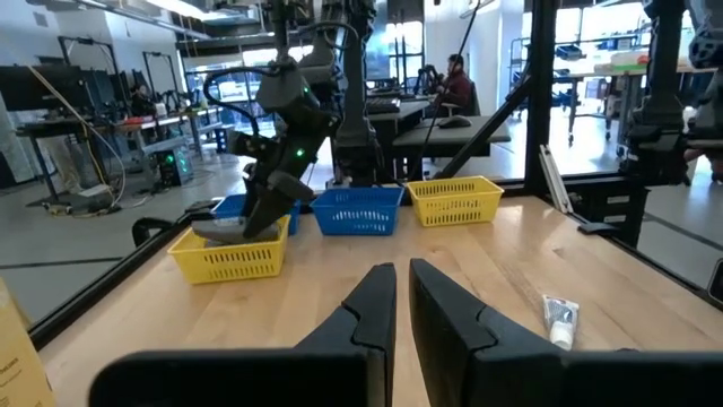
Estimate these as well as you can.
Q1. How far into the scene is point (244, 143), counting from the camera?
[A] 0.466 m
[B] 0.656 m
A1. A

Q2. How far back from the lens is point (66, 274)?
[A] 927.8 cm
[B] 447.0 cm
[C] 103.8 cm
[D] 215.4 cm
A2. D

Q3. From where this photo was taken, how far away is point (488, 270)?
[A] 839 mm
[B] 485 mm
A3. B

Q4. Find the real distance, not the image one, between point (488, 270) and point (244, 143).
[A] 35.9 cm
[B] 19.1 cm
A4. A

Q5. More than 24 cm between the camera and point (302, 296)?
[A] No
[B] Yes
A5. B

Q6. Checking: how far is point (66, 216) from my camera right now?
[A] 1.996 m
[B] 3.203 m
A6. B

